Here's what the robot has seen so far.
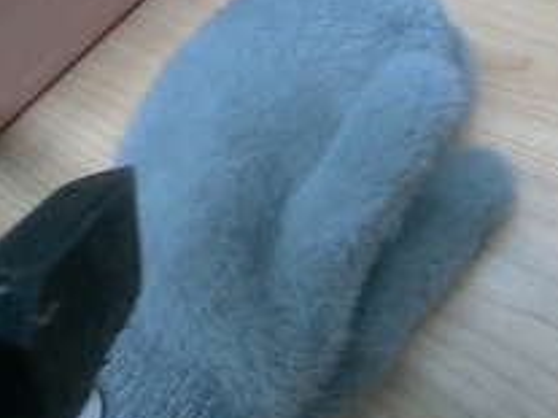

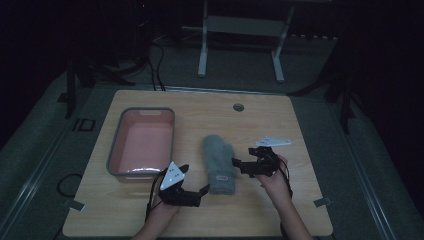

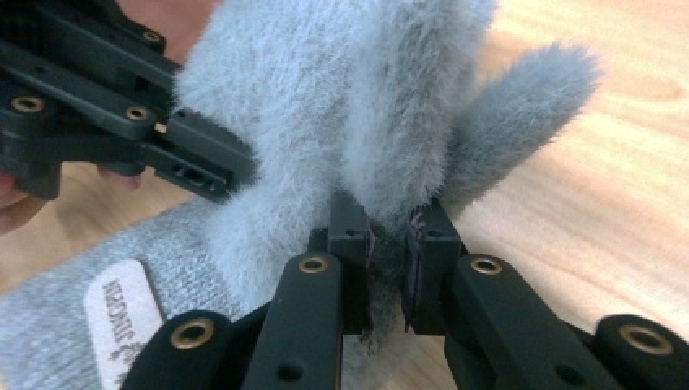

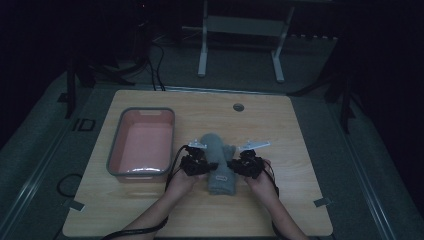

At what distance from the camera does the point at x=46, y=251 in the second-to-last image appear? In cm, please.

~18.7 cm.

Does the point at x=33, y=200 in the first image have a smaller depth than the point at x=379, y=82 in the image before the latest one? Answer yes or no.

No.

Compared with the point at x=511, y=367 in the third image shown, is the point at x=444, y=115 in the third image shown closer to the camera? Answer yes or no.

No.

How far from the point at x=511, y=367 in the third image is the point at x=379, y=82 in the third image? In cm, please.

~6.0 cm.

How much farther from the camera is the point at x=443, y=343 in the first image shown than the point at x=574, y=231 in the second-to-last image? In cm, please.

5.3 cm.

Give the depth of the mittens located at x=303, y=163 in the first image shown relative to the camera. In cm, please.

~18.8 cm.

